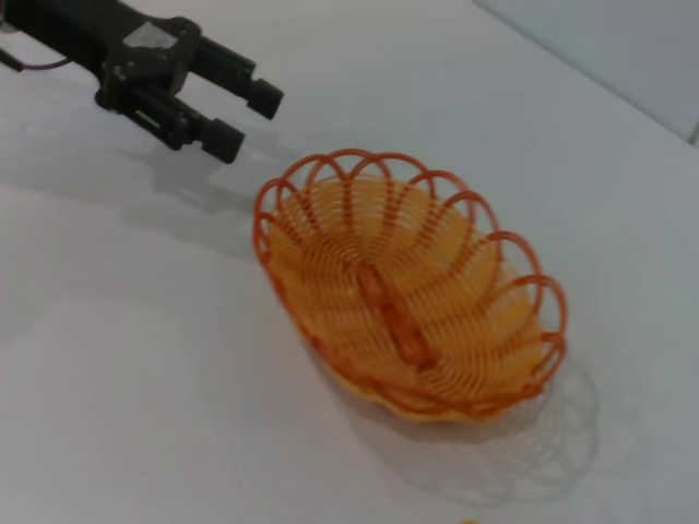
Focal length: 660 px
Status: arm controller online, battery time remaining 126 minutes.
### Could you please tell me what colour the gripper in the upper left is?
Black

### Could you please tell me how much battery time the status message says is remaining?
The status message says 126 minutes of battery time remain.

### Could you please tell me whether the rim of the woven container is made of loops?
Yes, its rim is made of a row of loops.

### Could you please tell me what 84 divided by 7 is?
84 divided by 7 is 12.

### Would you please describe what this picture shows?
An oval woven basket with a looped rim sits on a pale surface, with a two-fingered robotic gripper nearby at the upper left.

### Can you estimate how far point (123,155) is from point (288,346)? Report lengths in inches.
8.5

